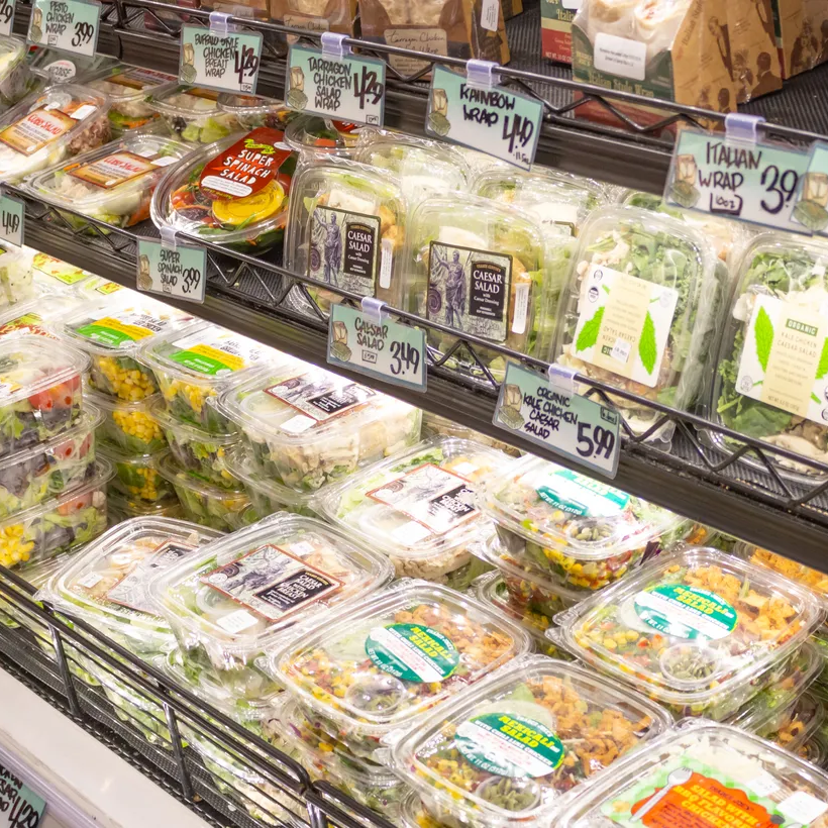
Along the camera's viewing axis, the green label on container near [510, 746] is 1.54 meters out.
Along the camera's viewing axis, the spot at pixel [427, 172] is 1.81 meters out.
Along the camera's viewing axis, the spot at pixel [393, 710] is 1.62 meters out.
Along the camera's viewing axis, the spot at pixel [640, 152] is 1.36 meters out.
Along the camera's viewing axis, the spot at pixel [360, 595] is 1.77 meters out.
